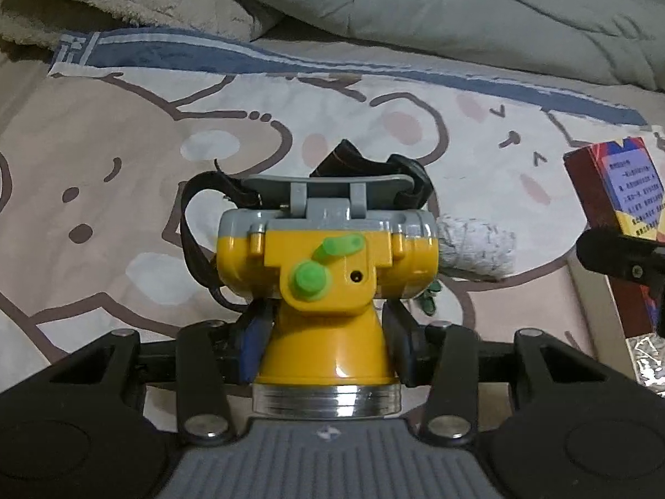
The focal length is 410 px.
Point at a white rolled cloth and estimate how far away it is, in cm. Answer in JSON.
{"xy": [474, 255], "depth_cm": 33.0}
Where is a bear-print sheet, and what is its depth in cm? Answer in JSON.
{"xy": [52, 205], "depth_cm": 33.3}
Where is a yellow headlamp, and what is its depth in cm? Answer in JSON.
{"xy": [328, 277], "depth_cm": 11.1}
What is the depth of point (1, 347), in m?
0.230
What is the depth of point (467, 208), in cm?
40.2
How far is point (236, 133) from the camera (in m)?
0.438
